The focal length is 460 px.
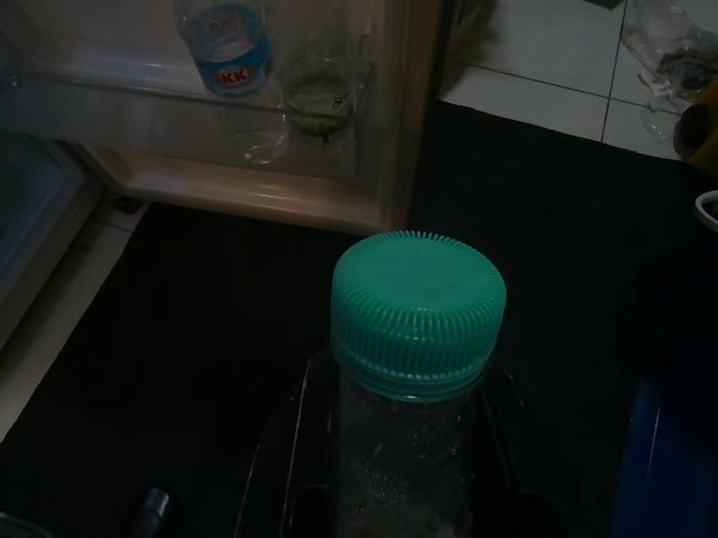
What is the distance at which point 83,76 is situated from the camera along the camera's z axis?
1.546 ft

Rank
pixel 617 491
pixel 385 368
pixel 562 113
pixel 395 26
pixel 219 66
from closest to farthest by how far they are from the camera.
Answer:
pixel 385 368
pixel 219 66
pixel 395 26
pixel 617 491
pixel 562 113

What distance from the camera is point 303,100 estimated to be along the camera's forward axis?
1.162 feet

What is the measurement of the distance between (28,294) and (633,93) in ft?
3.88

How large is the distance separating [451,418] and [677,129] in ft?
3.59

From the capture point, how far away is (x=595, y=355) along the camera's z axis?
2.354 feet

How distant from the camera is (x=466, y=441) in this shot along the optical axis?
0.08m

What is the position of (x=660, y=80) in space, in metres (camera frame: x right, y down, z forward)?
(0.644, -0.393, 0.969)

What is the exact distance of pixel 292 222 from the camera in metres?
0.71

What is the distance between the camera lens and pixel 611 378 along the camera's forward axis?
2.306 feet

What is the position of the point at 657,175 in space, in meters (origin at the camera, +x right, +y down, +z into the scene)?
(0.561, -0.166, 0.850)

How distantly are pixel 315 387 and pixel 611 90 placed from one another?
1110 millimetres

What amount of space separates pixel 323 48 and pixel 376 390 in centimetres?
33.6

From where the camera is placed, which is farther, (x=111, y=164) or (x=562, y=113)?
(x=562, y=113)

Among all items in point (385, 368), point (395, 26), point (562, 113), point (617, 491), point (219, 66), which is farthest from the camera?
point (562, 113)

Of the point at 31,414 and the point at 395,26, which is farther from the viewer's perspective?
the point at 31,414

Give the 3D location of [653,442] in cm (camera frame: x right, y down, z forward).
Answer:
(43.3, 26.3, 66.6)

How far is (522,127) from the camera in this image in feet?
2.93

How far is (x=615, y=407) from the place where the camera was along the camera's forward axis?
27.00 inches

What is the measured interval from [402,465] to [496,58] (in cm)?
108.7

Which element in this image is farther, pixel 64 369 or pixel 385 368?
pixel 64 369

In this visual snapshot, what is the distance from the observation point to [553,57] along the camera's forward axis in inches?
39.34
